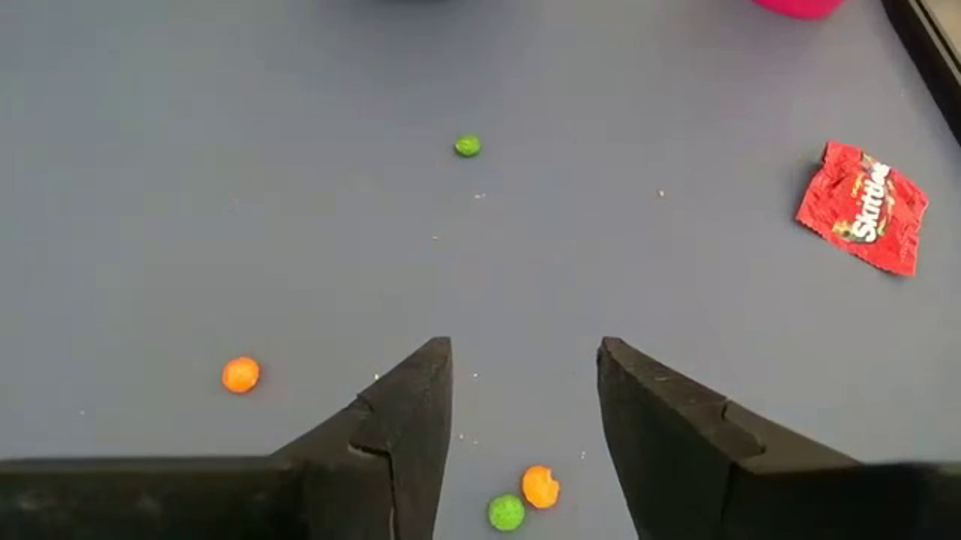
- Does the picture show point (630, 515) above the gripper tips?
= no
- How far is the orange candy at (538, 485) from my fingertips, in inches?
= 4.6
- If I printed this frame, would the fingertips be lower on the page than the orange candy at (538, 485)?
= no
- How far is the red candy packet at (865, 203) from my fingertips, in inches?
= 12.1
